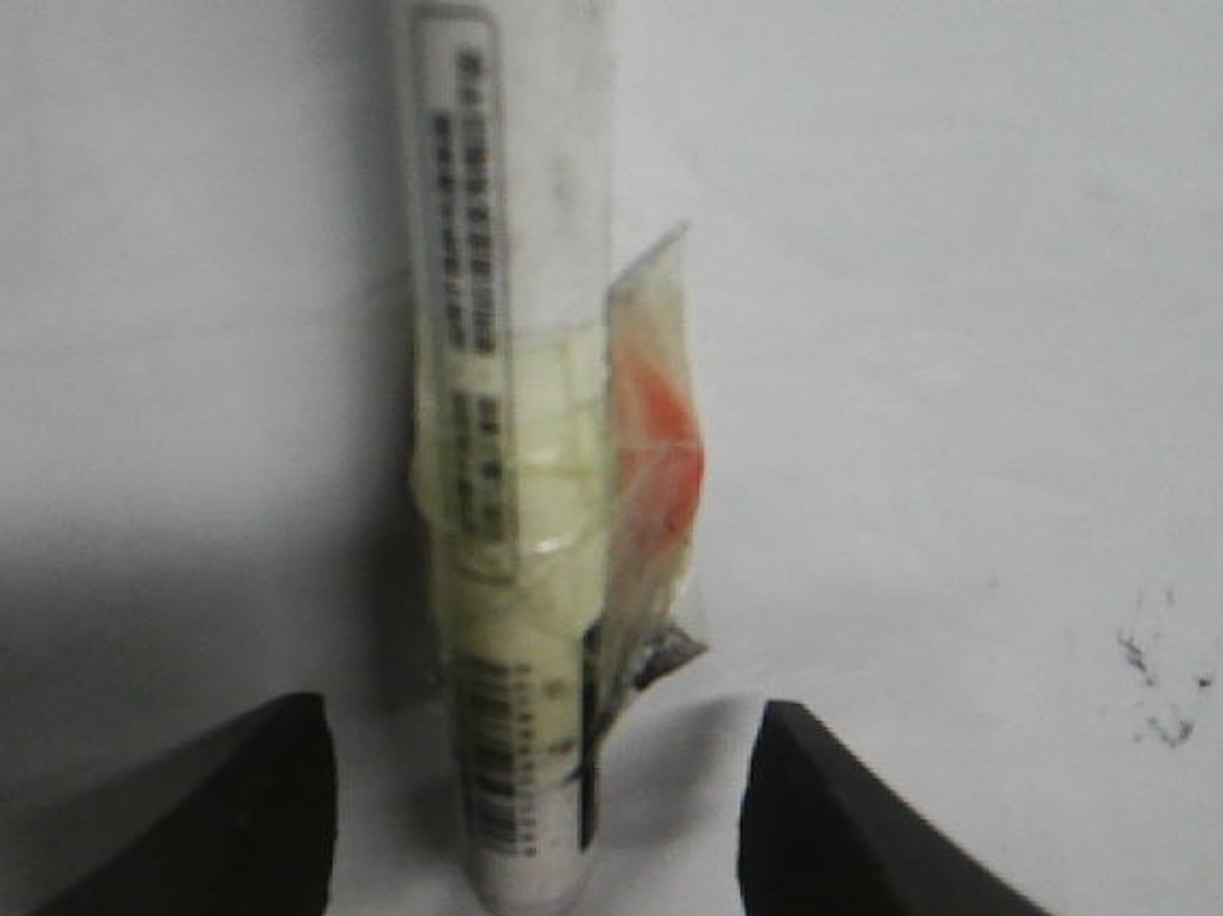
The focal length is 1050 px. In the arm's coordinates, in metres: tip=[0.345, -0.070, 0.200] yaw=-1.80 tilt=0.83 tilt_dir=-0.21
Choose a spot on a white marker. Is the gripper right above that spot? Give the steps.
White marker: at (503, 76)
Where the gripper would land: (540, 772)
Gap right in the picture: about -0.005 m
Gap up in the picture: about 0.033 m
Picture right, in the arm's axes = (cos(yaw), sin(yaw)) = (cos(-1.80), sin(-1.80)) = (-0.227, -0.974)
Picture up, in the arm's axes = (-sin(yaw), cos(yaw)) = (0.974, -0.227)
Move = gap right * picture right + gap up * picture up = -0.005 * (-0.227, -0.974) + 0.033 * (0.974, -0.227) = (0.033, -0.003) m
New position = tip + move = (0.345, -0.070) + (0.033, -0.003) = (0.378, -0.073) m
Length of the move = sqrt(0.033^2 + (-0.003)^2) = 0.033 m
Lined up (within 0.02 m)? 0.033 >= 0.02, so no
